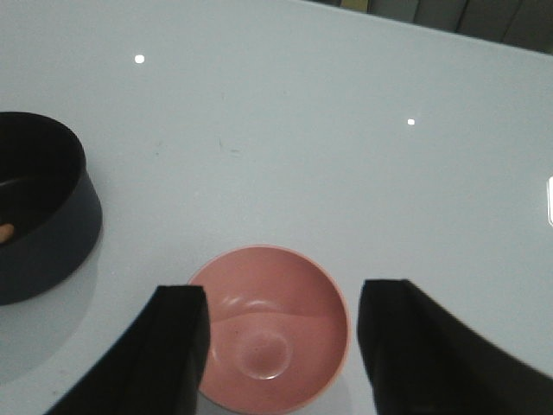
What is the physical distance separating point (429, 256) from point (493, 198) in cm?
12.5

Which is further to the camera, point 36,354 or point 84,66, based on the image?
point 84,66

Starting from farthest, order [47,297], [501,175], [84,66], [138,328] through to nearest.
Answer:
[84,66]
[501,175]
[47,297]
[138,328]

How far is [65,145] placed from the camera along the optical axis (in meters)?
0.428

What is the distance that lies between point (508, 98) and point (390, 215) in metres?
0.307

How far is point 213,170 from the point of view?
0.508 m

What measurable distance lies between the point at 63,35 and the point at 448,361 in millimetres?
763

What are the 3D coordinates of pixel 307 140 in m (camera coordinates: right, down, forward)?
(0.043, -0.074, 0.549)

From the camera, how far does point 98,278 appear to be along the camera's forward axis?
1.338 feet

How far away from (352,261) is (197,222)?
167 mm

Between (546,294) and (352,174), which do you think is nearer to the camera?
(546,294)

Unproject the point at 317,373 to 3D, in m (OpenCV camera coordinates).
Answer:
(0.033, 0.134, 0.326)

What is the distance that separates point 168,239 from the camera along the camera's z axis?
17.32 inches

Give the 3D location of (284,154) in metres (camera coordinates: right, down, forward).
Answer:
(0.014, -0.054, 0.531)

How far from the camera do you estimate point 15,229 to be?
436 millimetres

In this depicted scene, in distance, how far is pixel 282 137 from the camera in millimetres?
551

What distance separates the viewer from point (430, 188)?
19.78 inches

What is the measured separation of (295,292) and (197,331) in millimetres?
287

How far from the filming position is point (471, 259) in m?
0.440

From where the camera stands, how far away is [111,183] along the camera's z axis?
0.486 m

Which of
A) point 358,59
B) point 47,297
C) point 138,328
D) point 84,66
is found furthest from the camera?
point 358,59

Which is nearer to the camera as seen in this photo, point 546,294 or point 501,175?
point 546,294

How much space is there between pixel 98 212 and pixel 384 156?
1.115 feet
